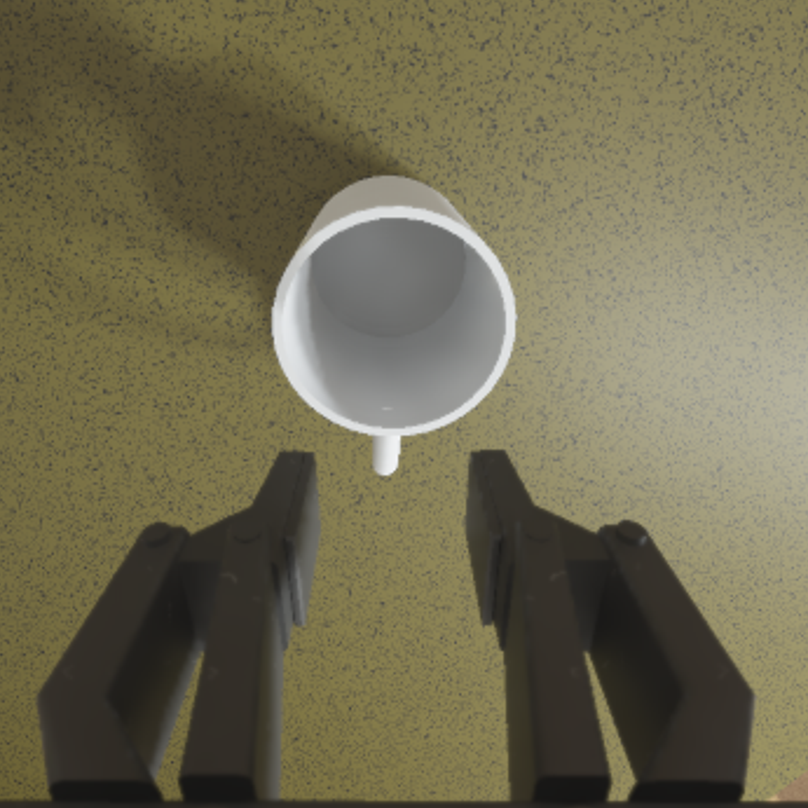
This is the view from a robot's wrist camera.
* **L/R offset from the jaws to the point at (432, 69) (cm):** right 1.6
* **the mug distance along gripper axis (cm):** 14.6
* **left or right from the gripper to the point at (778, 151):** right
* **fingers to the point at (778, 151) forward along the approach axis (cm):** 15.4
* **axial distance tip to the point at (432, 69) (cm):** 15.0
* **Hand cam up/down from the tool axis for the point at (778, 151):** up
